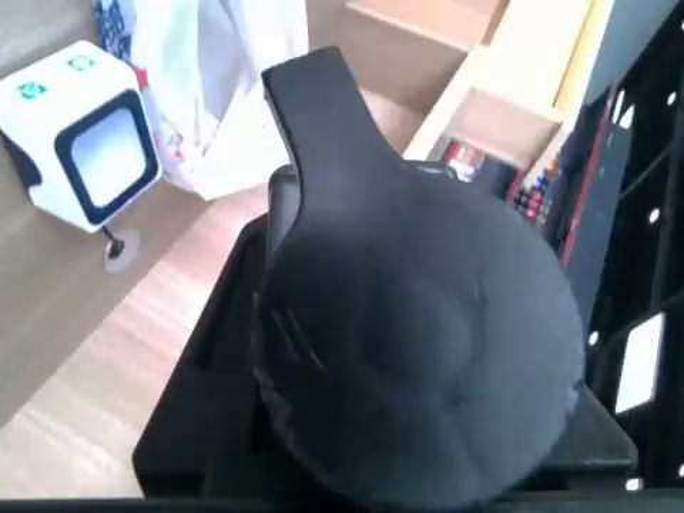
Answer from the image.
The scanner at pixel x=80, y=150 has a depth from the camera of 34cm.
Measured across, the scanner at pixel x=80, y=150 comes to 11cm.
